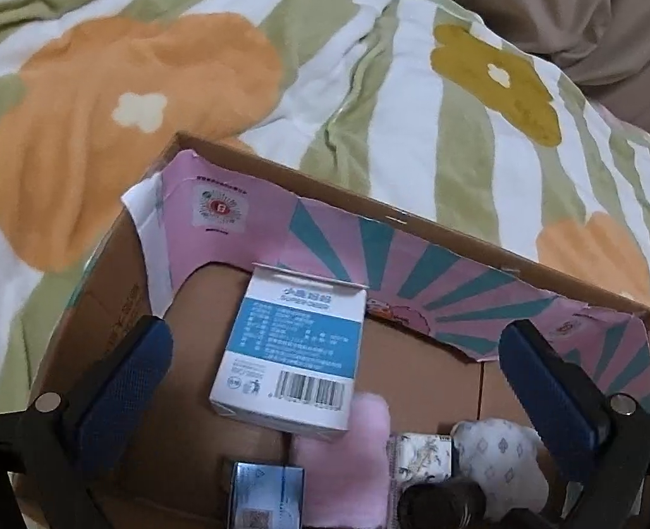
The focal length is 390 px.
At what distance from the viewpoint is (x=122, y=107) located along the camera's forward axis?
9.73 inches

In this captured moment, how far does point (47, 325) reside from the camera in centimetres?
19.0

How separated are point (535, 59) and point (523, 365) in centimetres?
74.4

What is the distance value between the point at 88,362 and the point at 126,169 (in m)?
0.16

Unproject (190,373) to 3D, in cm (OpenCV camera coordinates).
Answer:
(-7.6, 6.4, 20.7)

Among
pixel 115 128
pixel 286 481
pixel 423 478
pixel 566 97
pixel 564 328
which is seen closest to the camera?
pixel 286 481

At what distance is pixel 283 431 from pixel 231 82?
276 millimetres

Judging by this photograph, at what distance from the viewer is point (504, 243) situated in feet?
1.12

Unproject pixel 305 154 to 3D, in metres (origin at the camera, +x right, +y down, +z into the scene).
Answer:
(-0.017, -0.093, 0.321)

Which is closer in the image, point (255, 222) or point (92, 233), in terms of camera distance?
point (255, 222)

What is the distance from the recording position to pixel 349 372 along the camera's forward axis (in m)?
0.19

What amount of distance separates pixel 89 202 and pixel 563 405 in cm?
26.4

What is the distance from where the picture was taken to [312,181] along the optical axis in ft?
0.55

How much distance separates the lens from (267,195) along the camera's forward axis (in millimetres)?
177

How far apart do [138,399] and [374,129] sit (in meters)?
0.34

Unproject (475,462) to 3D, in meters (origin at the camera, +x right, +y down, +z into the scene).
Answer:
(0.085, 0.118, 0.195)

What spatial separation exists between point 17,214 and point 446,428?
0.980ft

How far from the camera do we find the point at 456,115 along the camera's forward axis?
389mm

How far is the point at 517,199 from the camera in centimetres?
37.8

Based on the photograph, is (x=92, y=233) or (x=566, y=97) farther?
(x=566, y=97)

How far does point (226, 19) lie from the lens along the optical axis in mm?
301

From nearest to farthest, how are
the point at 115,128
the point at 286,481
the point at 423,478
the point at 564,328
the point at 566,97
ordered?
the point at 286,481 → the point at 423,478 → the point at 564,328 → the point at 115,128 → the point at 566,97

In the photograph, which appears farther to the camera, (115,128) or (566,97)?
(566,97)
